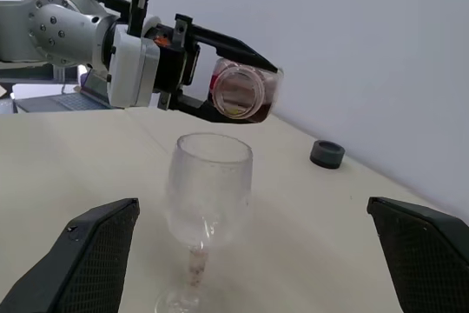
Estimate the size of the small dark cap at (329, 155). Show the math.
True size ≈ 6.0 cm
Opposite edges: (312, 149), (341, 159)
Size in the image = sqrt((341 - 312)^2 + (159 - 149)^2) = 31 px
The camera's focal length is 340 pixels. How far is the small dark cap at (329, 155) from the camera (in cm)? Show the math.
Depth = focal length * true size / size in the image = 340 * 6.0 / 31 = 65.8 cm
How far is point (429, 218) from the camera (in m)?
0.08
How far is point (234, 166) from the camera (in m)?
0.25
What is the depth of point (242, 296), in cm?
36.0
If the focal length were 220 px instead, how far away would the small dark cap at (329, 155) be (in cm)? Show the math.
Depth = focal length * true size / size in the image = 220 * 6.0 / 31 = 42.6 cm
